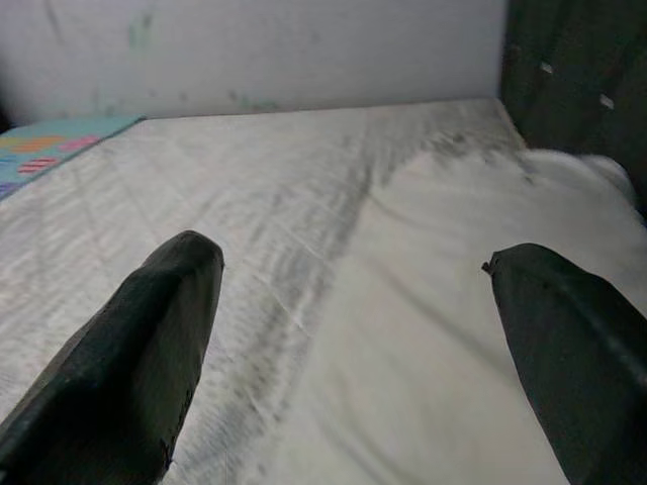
- Work out how far the surface at [535, 278] is from the surface at [376, 128].
A) 195 cm
B) 358 cm
C) 106 cm
- C) 106 cm
- 200 cm: is the surface at [376, 128] farther than that from the camera?
A) Yes
B) No
- B) No
- Check: the surface at [513, 188] nearer than 20 cm to camera?
A) Yes
B) No
- B) No
- What's the distance to the surface at [191, 447] from the camera position?
A) 7 cm
B) 40 cm
C) 13 cm
D) 22 cm
- B) 40 cm
- Estimate how far from the lens the surface at [452, 111] is.
A) 58 cm
B) 113 cm
- B) 113 cm
- Along the viewing direction, how far away is the surface at [535, 278]?
A) 8 cm
B) 4 cm
- A) 8 cm
